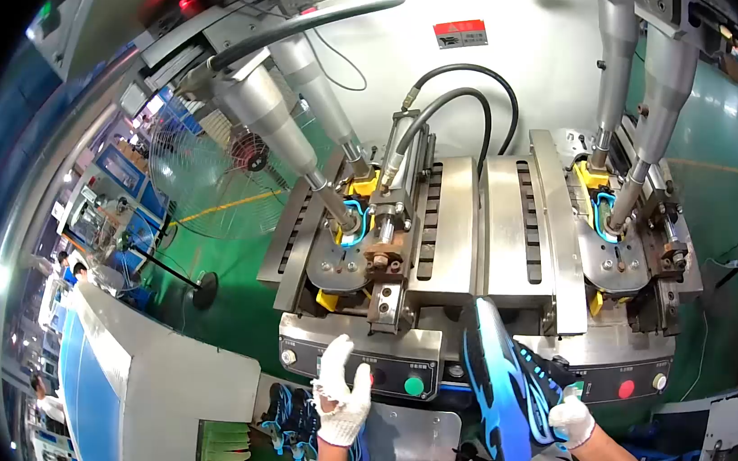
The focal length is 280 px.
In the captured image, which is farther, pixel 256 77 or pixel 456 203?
pixel 456 203

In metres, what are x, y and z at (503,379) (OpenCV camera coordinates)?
(0.137, 0.151, 0.230)

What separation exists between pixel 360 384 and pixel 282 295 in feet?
0.94

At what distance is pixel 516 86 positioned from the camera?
603mm

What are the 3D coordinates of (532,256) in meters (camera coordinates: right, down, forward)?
(0.305, 0.043, 0.455)

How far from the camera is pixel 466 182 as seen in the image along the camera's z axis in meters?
0.60

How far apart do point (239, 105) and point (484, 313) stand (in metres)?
0.41

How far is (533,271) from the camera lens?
0.44 metres

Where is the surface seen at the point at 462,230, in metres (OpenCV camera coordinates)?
(0.189, -0.002, 0.542)

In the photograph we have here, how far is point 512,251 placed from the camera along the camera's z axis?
1.568 feet

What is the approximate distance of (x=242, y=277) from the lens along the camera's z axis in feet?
7.39

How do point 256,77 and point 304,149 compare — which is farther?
point 304,149

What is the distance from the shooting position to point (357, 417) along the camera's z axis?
34.3cm

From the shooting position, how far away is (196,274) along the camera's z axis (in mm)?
2404

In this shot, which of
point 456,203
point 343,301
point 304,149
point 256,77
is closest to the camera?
point 256,77

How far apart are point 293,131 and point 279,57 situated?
170 mm

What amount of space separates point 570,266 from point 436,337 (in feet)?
0.99

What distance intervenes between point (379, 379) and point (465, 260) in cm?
31.7

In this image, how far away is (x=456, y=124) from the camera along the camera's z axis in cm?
75.0

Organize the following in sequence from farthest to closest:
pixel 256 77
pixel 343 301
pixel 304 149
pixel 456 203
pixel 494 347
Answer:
1. pixel 343 301
2. pixel 456 203
3. pixel 304 149
4. pixel 256 77
5. pixel 494 347

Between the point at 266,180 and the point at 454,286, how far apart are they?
82.6 centimetres

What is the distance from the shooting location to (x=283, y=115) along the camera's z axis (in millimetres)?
383

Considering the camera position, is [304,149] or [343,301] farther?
[343,301]
